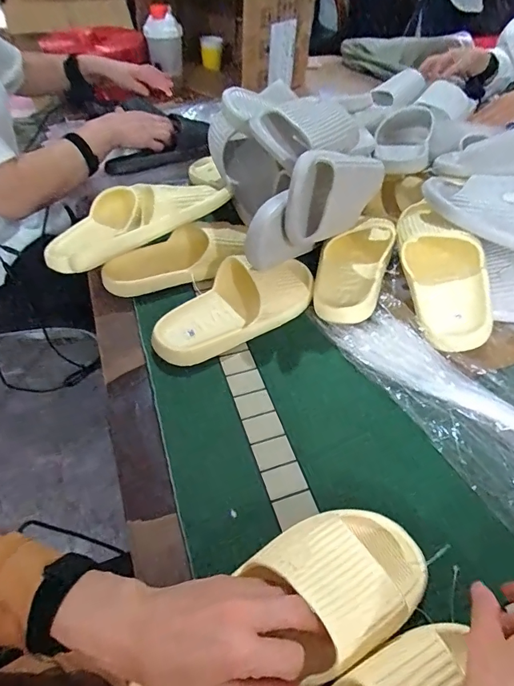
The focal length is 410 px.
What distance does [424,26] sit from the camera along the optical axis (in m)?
2.131

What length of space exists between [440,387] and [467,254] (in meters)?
0.210

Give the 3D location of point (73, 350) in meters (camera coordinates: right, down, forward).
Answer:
(-0.585, 0.025, 1.319)

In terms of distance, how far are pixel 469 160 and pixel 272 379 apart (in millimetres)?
467

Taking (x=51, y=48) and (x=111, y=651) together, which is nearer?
(x=111, y=651)

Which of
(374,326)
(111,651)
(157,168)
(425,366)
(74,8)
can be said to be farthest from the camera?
(74,8)

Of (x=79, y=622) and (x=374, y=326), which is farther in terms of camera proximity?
(x=374, y=326)

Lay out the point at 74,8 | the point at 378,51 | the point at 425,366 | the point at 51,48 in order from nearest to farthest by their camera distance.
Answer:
the point at 425,366 < the point at 51,48 < the point at 378,51 < the point at 74,8

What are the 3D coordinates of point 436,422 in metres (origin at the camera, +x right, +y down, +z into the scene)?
(0.192, 0.085, 0.444)

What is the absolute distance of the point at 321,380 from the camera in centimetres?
47.9

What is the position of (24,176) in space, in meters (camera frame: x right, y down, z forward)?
(-0.353, -0.253, 0.631)

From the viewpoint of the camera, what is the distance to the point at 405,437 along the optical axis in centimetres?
43.5

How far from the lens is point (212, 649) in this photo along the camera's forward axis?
26.3 cm

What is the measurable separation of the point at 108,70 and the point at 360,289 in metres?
0.761

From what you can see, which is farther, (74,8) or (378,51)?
(74,8)

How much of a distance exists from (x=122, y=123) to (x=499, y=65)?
0.946m

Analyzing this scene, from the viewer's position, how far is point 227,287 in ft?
1.814

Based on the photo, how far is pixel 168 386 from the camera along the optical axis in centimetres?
48.7

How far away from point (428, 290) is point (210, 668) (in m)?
0.461

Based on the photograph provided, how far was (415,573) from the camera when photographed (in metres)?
0.337

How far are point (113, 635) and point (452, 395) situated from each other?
0.382 meters

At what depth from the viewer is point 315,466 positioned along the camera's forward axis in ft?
1.378

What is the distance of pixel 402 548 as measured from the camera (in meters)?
0.351
